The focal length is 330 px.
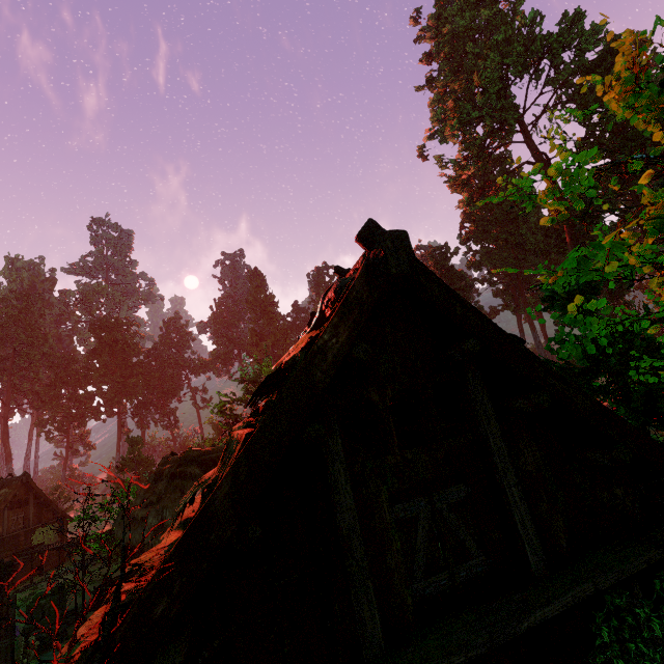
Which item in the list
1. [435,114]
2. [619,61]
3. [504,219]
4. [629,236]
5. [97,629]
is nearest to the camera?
[629,236]

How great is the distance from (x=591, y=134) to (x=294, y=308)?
48.2m

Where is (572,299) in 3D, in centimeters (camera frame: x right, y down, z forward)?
(754, -103, 1042)

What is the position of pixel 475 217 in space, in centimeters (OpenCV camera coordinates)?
(2057, -1641, 4753)

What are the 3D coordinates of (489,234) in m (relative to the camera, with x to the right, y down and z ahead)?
(22.98, -14.18, 48.53)

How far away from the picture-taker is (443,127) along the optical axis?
4191cm

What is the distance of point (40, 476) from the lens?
67875 mm

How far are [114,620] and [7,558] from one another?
3478cm

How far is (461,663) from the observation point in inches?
114

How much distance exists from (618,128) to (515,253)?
736 inches

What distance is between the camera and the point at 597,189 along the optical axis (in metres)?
2.62

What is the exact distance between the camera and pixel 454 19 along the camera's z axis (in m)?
37.6

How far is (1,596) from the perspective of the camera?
13.4 m

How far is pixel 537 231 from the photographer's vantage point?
44.6 m

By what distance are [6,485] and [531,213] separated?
60050 millimetres

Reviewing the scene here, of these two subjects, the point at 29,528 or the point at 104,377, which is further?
the point at 104,377

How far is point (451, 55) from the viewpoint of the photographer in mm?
40344

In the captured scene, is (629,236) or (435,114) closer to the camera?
(629,236)

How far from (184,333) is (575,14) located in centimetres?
6846

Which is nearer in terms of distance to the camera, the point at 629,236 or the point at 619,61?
the point at 629,236

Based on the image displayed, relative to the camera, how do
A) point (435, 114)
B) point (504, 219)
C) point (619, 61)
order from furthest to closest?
1. point (504, 219)
2. point (435, 114)
3. point (619, 61)

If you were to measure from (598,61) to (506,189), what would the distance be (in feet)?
55.0

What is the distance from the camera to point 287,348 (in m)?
61.9
